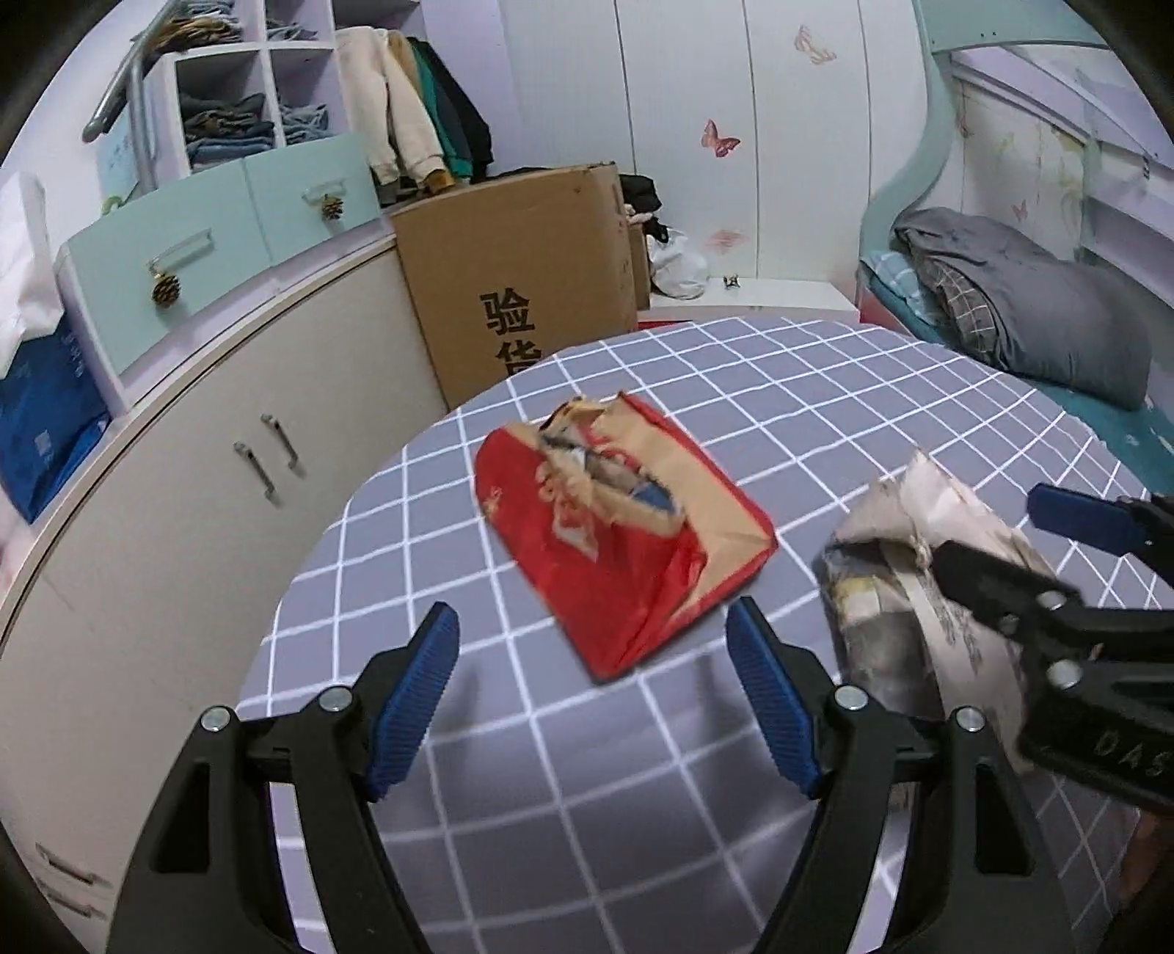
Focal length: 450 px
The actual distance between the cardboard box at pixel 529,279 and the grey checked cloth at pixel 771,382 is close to 704 mm.
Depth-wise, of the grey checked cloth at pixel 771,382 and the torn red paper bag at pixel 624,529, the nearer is the torn red paper bag.
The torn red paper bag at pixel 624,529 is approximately 87 mm in width.
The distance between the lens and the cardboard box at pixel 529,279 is 828 mm.
